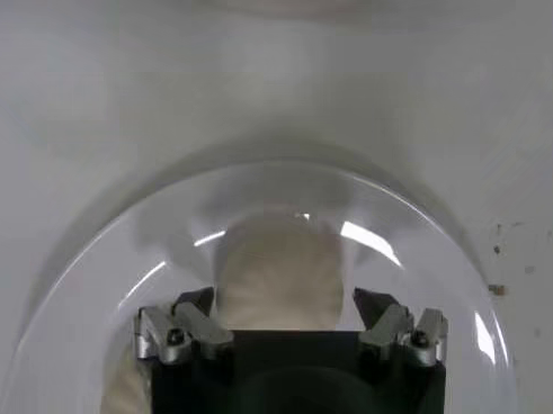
Compare the depth of the spot at pixel [499, 160] and the spot at pixel [17, 106]; which is closer to the camera? Reply in plain English.
Should be the spot at pixel [17, 106].

Quick check: how far is the spot at pixel [499, 160] from the spot at pixel [500, 25]? Reply in plain English.
That's roughly 10.1 centimeters.

Length of the straight line joining the spot at pixel [493, 158] and the spot at pixel [408, 203]? Reply in plain English.
About 8.5 centimeters.

Work out how far the spot at pixel [134, 196] is from the camera's viewpoint. Reply in plain English.
Somewhere near 23.2 centimeters.

Estimate the distance from the camera to the spot at pixel [174, 68]. Reply in plain English.
Depth: 23.7 centimeters.

In the actual world, the spot at pixel [134, 196] is how far from the spot at pixel [17, 106]? Reply in plain English.
They're about 9.0 centimeters apart.

